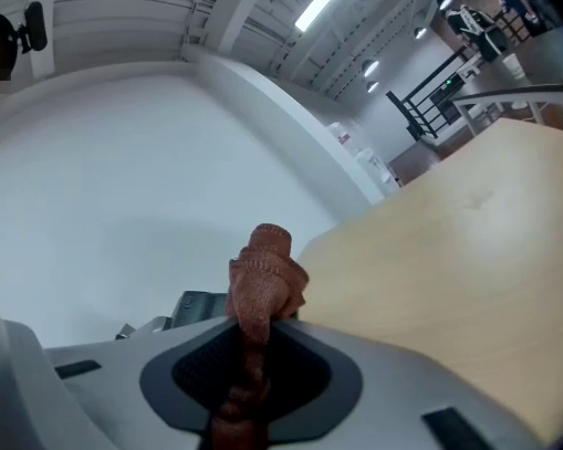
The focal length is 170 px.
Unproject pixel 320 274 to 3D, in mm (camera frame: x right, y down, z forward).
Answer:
(130, 163, 537)

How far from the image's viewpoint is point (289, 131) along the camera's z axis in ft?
3.851

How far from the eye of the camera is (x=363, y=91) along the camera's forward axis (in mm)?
4004

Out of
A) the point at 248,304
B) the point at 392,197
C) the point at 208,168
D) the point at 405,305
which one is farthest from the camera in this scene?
the point at 208,168

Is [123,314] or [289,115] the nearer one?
[123,314]

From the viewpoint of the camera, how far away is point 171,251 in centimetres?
51.7

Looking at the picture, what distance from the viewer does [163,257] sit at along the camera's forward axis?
1.606 feet

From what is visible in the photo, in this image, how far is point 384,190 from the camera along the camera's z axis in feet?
5.389

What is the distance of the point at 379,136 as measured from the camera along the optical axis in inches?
175.14

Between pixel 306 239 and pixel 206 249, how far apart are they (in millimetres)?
574

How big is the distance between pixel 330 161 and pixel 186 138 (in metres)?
0.957

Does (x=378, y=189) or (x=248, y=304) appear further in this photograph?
(x=378, y=189)

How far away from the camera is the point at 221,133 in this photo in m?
0.995

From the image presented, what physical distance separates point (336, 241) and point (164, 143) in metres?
0.966

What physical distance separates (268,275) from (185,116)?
1.241 m

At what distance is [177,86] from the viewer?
0.994 metres

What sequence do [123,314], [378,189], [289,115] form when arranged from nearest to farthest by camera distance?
[123,314] → [289,115] → [378,189]

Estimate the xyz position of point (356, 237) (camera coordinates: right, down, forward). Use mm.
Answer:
(263, 41, 567)

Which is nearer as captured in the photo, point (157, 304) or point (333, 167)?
point (157, 304)

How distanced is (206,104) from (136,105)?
0.528m

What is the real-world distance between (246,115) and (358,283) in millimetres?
1439

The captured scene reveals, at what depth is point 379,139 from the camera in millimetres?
4468

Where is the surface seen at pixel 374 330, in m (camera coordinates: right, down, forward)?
(0.161, 0.173, 0.238)
